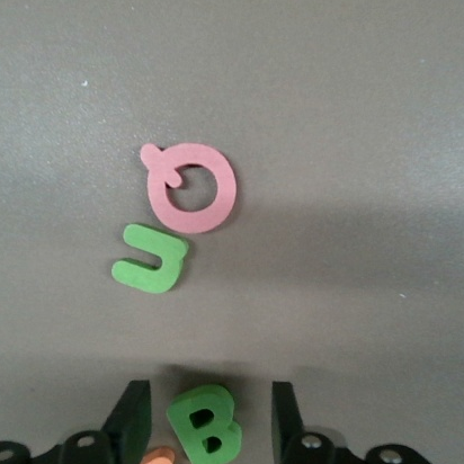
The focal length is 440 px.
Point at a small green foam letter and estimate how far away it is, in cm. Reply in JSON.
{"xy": [206, 430], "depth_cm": 17.2}
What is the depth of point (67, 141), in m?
0.163
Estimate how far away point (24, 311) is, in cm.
17.3
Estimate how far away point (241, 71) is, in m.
0.160
